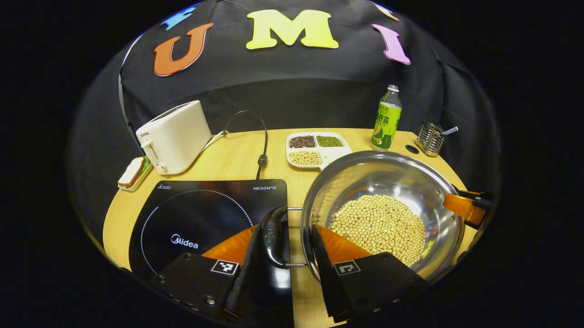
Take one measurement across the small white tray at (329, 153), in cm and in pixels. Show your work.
True span ~ 14.5 cm
Edges: (286, 151), (351, 151)
Span in pixels = 351 - 286 = 65 px
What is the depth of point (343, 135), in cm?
39.5
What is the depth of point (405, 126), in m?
0.483
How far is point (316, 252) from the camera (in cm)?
9.2
